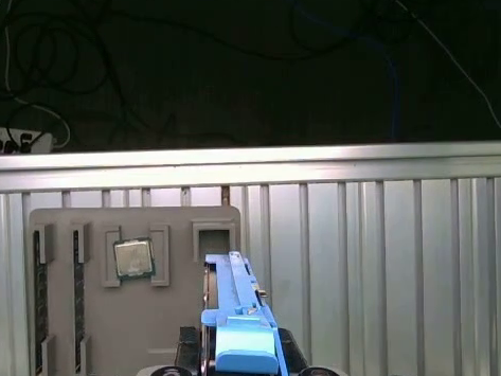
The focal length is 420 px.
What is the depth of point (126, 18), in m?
1.251
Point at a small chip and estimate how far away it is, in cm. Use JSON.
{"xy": [135, 263], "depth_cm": 40.2}
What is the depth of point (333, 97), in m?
1.281
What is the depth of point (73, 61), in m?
1.249
